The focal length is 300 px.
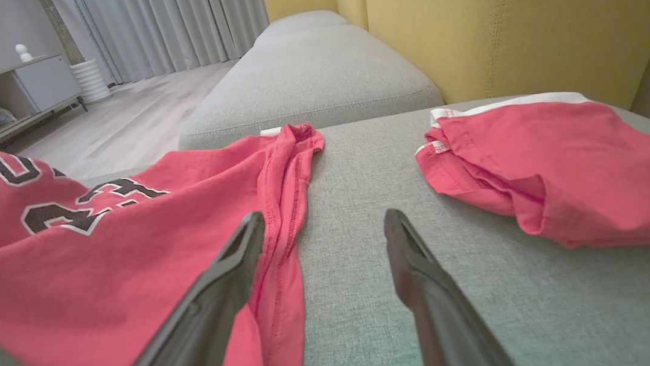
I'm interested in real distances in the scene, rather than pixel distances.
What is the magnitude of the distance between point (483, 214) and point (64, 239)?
0.27m

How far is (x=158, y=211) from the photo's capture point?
0.21m

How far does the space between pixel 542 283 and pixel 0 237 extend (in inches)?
12.70

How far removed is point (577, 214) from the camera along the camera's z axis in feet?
0.46

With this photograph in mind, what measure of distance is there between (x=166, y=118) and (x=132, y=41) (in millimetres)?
2003

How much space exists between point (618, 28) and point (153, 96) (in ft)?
9.27

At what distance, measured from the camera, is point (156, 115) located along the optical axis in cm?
199.5

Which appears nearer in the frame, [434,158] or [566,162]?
[566,162]

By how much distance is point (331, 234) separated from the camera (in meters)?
0.21

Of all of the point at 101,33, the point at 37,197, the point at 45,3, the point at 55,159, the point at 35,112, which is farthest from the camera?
the point at 101,33

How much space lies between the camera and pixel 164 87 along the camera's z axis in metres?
2.73

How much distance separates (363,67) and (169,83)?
281.5 cm

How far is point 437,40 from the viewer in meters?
0.64

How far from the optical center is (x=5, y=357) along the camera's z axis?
0.16 meters

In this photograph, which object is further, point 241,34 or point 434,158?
point 241,34

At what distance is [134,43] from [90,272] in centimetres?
391.0

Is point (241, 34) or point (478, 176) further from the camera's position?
point (241, 34)

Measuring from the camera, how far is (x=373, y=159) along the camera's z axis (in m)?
0.29

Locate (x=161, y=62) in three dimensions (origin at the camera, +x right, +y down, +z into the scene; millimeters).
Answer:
(-1822, -1342, 3320)

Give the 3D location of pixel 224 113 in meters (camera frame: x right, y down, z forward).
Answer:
(-0.205, -0.142, 0.610)

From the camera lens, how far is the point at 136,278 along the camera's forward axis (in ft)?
0.60

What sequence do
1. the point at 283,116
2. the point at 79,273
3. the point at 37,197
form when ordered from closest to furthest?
the point at 79,273
the point at 37,197
the point at 283,116

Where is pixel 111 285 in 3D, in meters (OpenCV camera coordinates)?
(-0.131, 0.063, 0.176)
